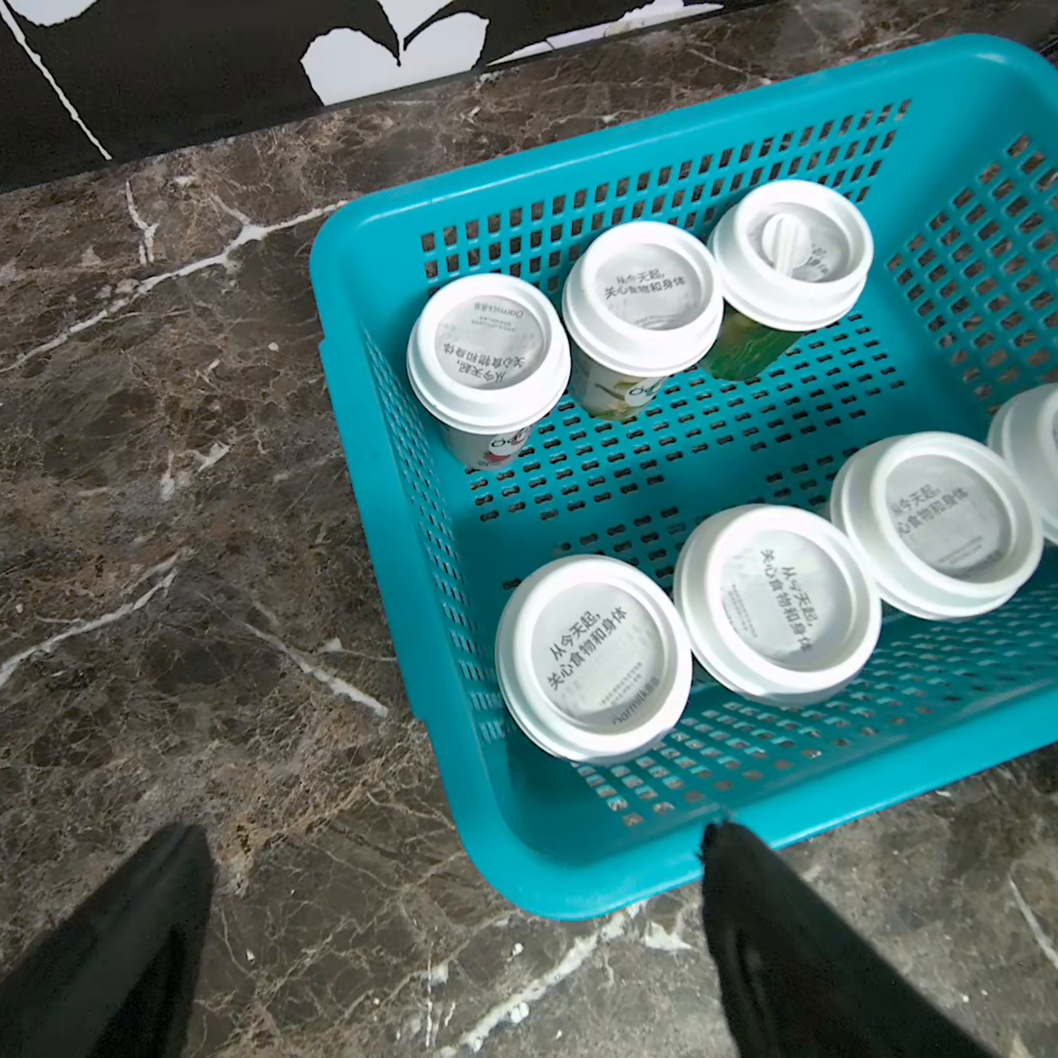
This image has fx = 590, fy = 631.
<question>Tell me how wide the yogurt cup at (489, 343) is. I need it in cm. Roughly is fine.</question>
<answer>Roughly 7 centimeters.</answer>
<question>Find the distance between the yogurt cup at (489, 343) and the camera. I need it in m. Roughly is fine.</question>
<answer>Roughly 0.27 meters.</answer>
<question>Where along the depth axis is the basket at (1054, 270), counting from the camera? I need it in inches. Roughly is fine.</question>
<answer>Roughly 11 inches.</answer>
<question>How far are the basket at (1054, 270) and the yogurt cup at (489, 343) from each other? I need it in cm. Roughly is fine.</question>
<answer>Roughly 27 centimeters.</answer>
